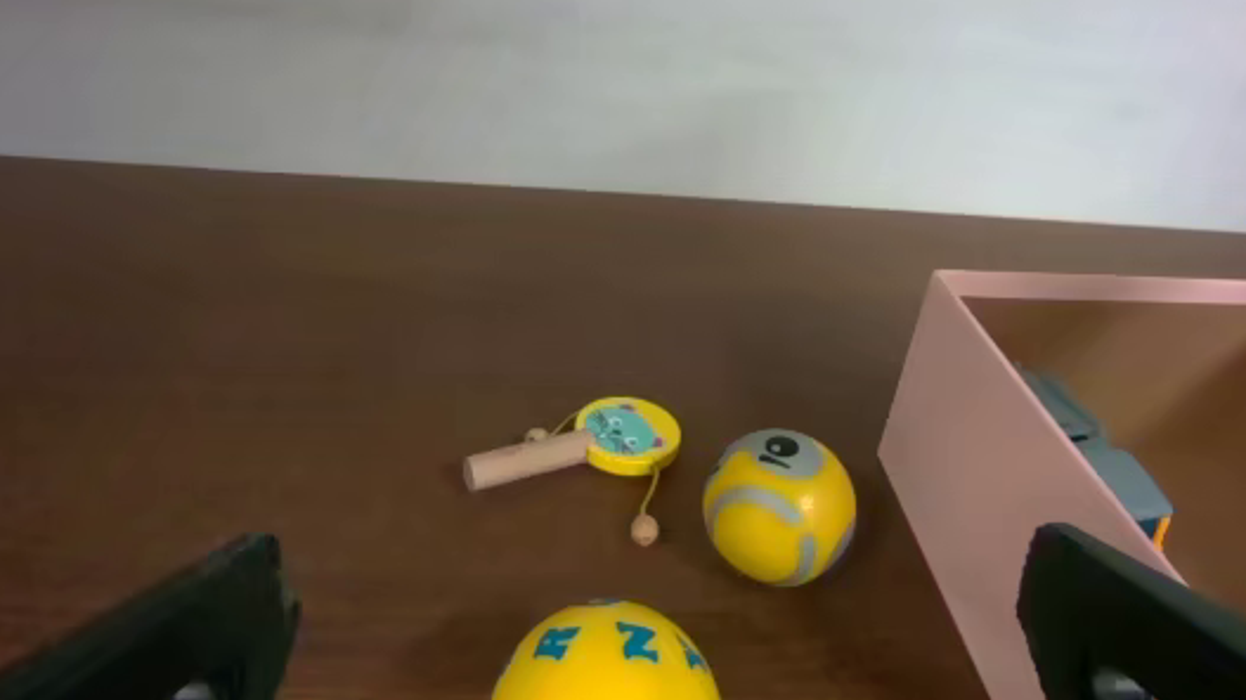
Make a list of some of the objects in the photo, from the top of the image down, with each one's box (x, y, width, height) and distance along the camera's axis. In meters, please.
yellow rattle drum: [463, 397, 218, 149]; 0.353 m
yellow ball: [702, 428, 154, 158]; 0.272 m

